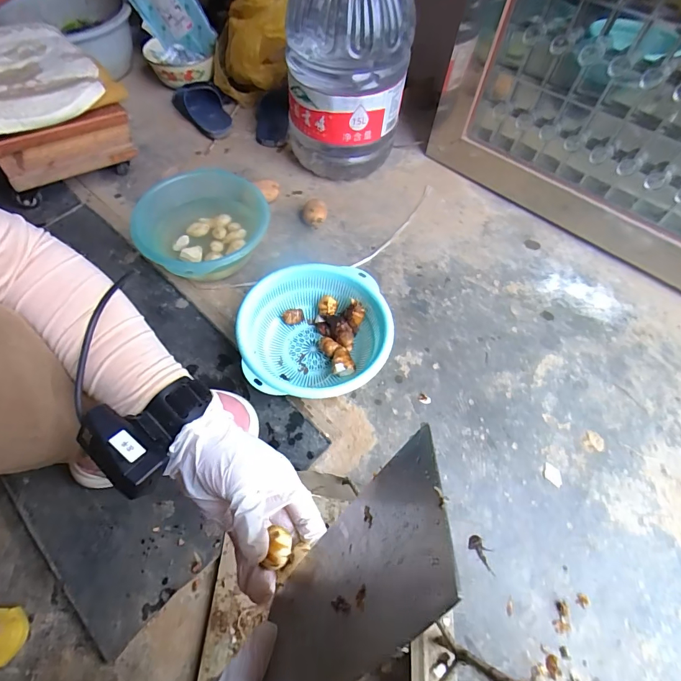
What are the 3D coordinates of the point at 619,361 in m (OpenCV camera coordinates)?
(0.471, 0.034, 0.691)

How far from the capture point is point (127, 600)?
45.7 centimetres

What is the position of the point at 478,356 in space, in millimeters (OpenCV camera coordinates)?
(233, 26, 679)

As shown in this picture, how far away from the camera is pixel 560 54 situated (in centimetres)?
66.3

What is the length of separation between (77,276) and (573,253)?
2.792 feet

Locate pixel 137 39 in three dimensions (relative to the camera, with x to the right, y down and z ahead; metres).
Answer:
(-0.549, -0.813, 1.006)

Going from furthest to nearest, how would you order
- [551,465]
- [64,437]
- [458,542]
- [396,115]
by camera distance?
1. [396,115]
2. [551,465]
3. [458,542]
4. [64,437]

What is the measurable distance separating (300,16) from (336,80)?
238 mm

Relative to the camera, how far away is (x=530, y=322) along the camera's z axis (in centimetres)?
71.9

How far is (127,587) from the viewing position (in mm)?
464

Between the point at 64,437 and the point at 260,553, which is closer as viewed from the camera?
the point at 260,553

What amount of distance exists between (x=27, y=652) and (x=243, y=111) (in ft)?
3.576

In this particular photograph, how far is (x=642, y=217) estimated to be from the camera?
744mm

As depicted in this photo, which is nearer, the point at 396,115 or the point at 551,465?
the point at 551,465

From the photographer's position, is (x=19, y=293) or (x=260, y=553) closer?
(x=260, y=553)

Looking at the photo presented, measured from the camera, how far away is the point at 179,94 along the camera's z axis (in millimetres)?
981

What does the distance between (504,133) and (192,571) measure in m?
0.943

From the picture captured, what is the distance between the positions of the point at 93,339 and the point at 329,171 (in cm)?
69.1

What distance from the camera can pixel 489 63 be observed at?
74.3 centimetres

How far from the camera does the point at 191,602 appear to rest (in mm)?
482

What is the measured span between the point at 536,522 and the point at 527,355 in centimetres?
26.4

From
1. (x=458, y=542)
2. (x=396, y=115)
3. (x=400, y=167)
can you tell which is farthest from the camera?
(x=400, y=167)

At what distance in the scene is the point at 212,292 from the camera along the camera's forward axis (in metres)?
0.701
